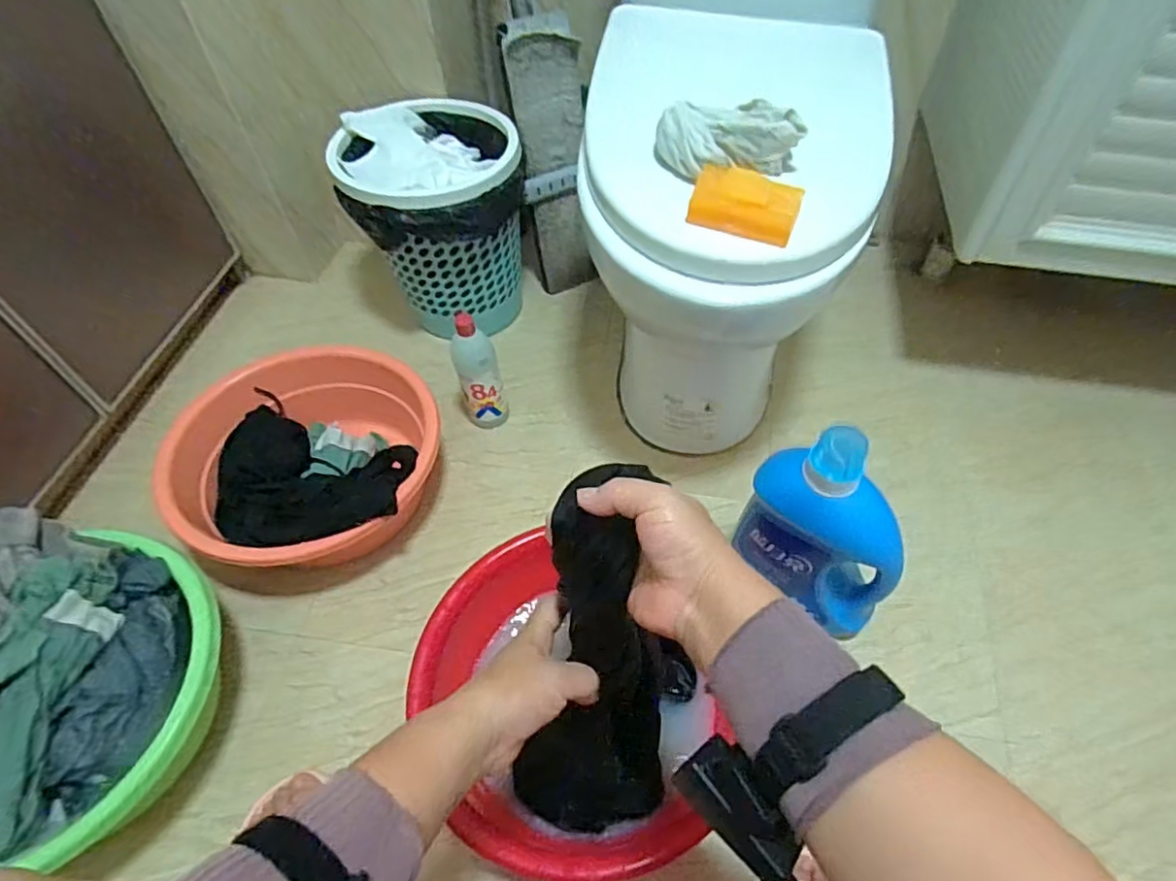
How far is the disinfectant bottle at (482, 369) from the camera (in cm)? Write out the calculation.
Edges: (462, 312), (492, 428)
Real size ≈ 17.6 cm
Size in pixels = √((492 - 462)² + (428 - 312)²) = 120 px
Focal length ≈ 630 px
Distance from the camera = focal length × real size / size in pixels = 630 × 17.6 / 120 = 92.4 cm
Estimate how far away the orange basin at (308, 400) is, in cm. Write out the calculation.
Edges: (156, 457), (439, 457)
Real size ≈ 38.8 cm
Size in pixels = 439 - 156 = 283 px
Distance from the camera = focal length × real size / size in pixels = 630 × 38.8 / 283 = 86.4 cm
